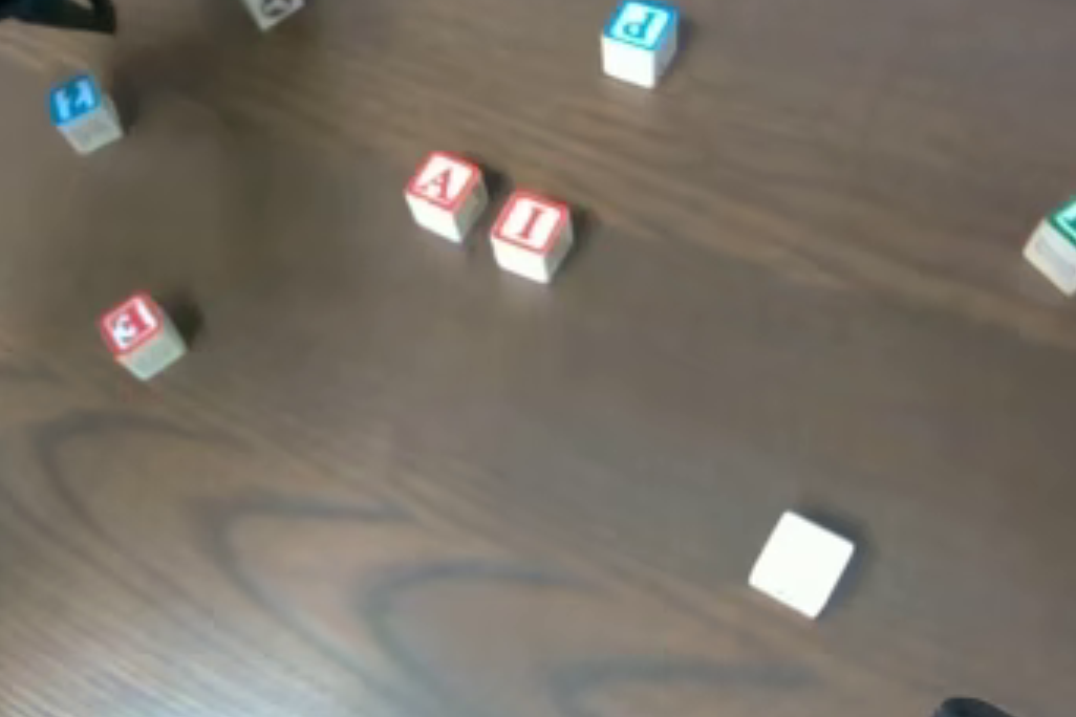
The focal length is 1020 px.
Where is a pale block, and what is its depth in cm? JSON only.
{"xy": [797, 573], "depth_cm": 41.9}
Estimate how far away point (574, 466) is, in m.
0.49
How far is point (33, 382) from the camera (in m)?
0.58
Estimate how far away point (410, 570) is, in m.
0.49
